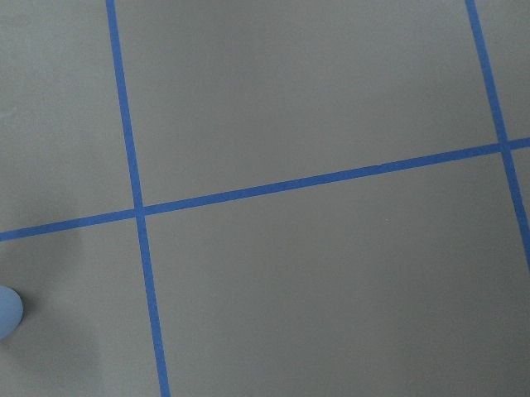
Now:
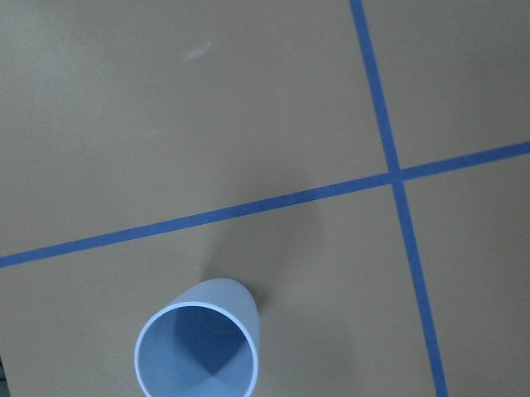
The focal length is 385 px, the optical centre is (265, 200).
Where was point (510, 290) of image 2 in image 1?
[221, 307]
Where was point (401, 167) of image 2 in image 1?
[144, 205]
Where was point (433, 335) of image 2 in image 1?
[160, 341]
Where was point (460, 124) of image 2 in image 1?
[188, 175]
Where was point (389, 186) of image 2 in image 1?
[134, 219]
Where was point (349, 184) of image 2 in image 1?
[104, 216]
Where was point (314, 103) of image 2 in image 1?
[83, 154]
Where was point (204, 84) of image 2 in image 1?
[6, 136]
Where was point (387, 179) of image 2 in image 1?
[133, 213]
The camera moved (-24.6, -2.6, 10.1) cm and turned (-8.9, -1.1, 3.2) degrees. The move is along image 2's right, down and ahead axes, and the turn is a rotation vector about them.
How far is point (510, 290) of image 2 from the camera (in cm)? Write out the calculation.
Match in image 1: (221, 307)
Lens distortion: small
Without the rotation = (221, 307) rotated by (8.9, 1.1, -3.2) degrees = (234, 247)
Disparity in x = 234 - 510 = -276 px
Pixels from centre = 234 - 265 = -31 px
Depth = (focal length * move right - pixels from centre * move ahead) / disparity = (385 * (-24.6) - (-31) * 10.1) / (-276) = (-9471 - (-313.1)) / (-276) = -9157.9 / (-276) = 33.2 cm
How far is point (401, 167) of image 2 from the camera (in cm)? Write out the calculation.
Match in image 1: (144, 205)
Lens distortion: small
Without the rotation = (144, 205) rotated by (8.9, 1.1, -3.2) degrees = (150, 152)
Disparity in x = 150 - 401 = -251 px
Pixels from centre = 150 - 265 = -115 px
Depth = (focal length * move right - pixels from centre * move ahead) / disparity = (385 * (-24.6) - (-115) * 10.1) / (-251) = (-9471 - (-1161.5)) / (-251) = -8309.5 / (-251) = 33.1 cm
